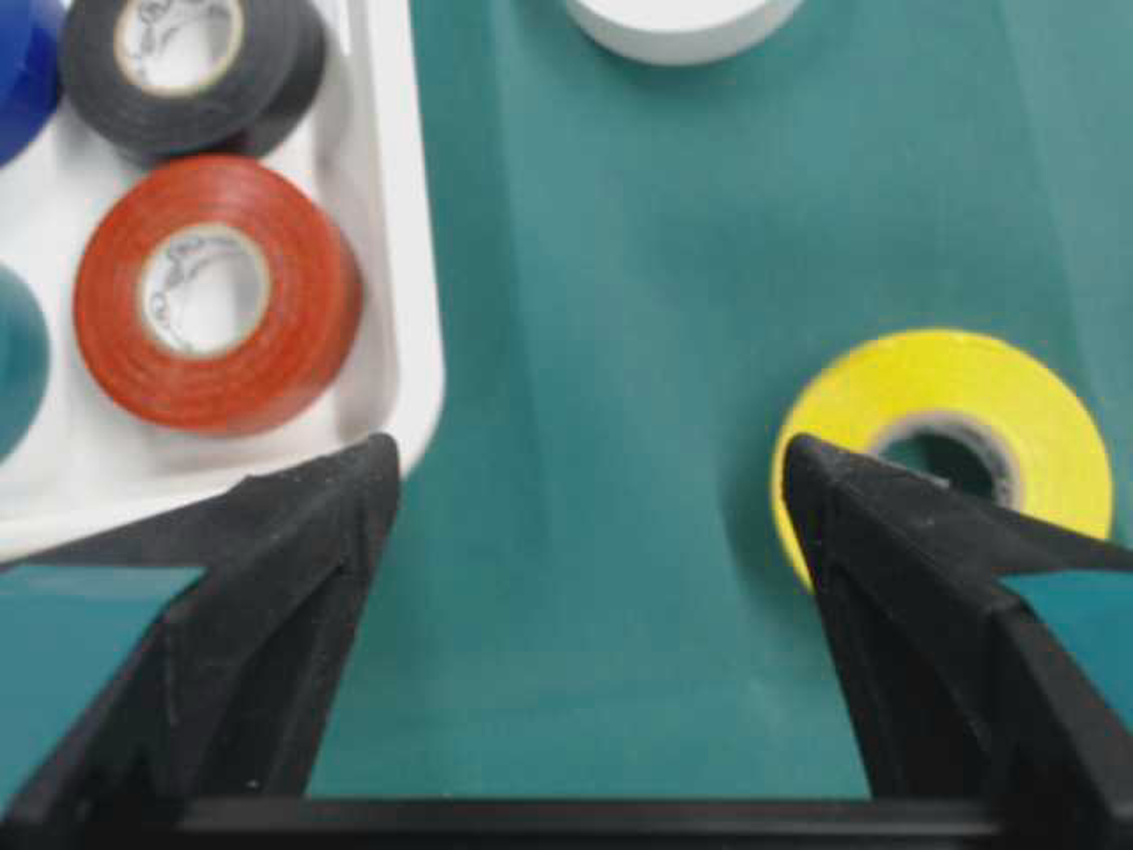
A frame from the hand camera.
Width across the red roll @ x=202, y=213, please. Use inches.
About 2.8 inches.
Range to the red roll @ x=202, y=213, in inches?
Maybe 11.7 inches.
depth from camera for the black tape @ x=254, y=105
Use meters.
Roughly 0.301 meters.
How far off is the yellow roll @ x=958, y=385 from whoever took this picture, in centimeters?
The camera is 26.1 centimeters from the yellow roll @ x=958, y=385.
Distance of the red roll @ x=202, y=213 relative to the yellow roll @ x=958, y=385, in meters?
Around 0.195 meters.
